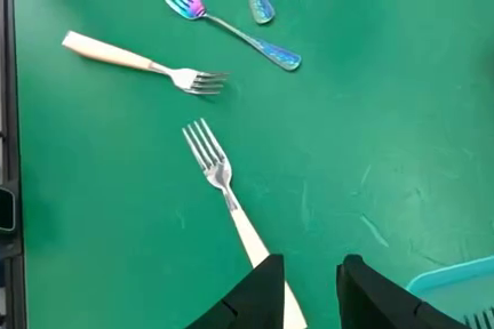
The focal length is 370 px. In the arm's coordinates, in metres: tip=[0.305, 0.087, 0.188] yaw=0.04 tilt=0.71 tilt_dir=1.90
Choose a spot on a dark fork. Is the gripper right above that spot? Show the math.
Dark fork: at (480, 321)
Spot straight below the gripper: (350, 306)
Offset right in the picture ~ 0.090 m
Offset up in the picture ~ -0.012 m
Picture right, in the arm's axes = (cos(yaw), sin(yaw)) = (cos(0.04), sin(0.04)) = (0.999, 0.040)
Picture up, in the arm's axes = (-sin(yaw), cos(yaw)) = (-0.040, 0.999)
Move = offset right * picture right + offset up * picture up = 0.090 * (0.999, 0.040) + (-0.012) * (-0.040, 0.999) = (0.090, -0.008) m
Goal = tip + move = (0.305, 0.087) + (0.090, -0.008) = (0.395, 0.079) m
Length of the move = sqrt(0.090**2 + (-0.008)**2) = 0.090 m
Lined up (within 0.02 m)? 0.090 >= 0.02, so no
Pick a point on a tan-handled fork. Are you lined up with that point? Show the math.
Tan-handled fork: at (196, 81)
Spot straight below the gripper: (350, 306)
Offset right in the picture ~ -0.134 m
Offset up in the picture ~ 0.213 m
Picture right, in the arm's axes = (cos(yaw), sin(yaw)) = (cos(0.04), sin(0.04)) = (0.999, 0.040)
Picture up, in the arm's axes = (-sin(yaw), cos(yaw)) = (-0.040, 0.999)
Move = offset right * picture right + offset up * picture up = -0.134 * (0.999, 0.040) + 0.213 * (-0.040, 0.999) = (-0.142, 0.207) m
Goal = tip + move = (0.305, 0.087) + (-0.142, 0.207) = (0.163, 0.294) m
Length of the move = sqrt((-0.142)**2 + 0.207**2) = 0.251 m
Lined up (within 0.02 m)? 0.251 >= 0.02, so no
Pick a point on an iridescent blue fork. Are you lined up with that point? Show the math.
Iridescent blue fork: at (285, 62)
Spot straight below the gripper: (350, 306)
Offset right in the picture ~ -0.045 m
Offset up in the picture ~ 0.223 m
Picture right, in the arm's axes = (cos(yaw), sin(yaw)) = (cos(0.04), sin(0.04)) = (0.999, 0.040)
Picture up, in the arm's axes = (-sin(yaw), cos(yaw)) = (-0.040, 0.999)
Move = offset right * picture right + offset up * picture up = -0.045 * (0.999, 0.040) + 0.223 * (-0.040, 0.999) = (-0.054, 0.221) m
Goal = tip + move = (0.305, 0.087) + (-0.054, 0.221) = (0.251, 0.308) m
Length of the move = sqrt((-0.054)**2 + 0.221**2) = 0.228 m
Lined up (within 0.02 m)? 0.228 >= 0.02, so no
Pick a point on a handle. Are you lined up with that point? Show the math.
Handle: at (86, 46)
Spot straight below the gripper: (350, 306)
Offset right in the picture ~ -0.256 m
Offset up in the picture ~ 0.268 m
Picture right, in the arm's axes = (cos(yaw), sin(yaw)) = (cos(0.04), sin(0.04)) = (0.999, 0.040)
Picture up, in the arm's axes = (-sin(yaw), cos(yaw)) = (-0.040, 0.999)
Move = offset right * picture right + offset up * picture up = -0.256 * (0.999, 0.040) + 0.268 * (-0.040, 0.999) = (-0.266, 0.257) m
Goal = tip + move = (0.305, 0.087) + (-0.266, 0.257) = (0.039, 0.344) m
Length of the move = sqrt((-0.266)**2 + 0.257**2) = 0.370 m
Lined up (within 0.02 m)? 0.370 >= 0.02, so no
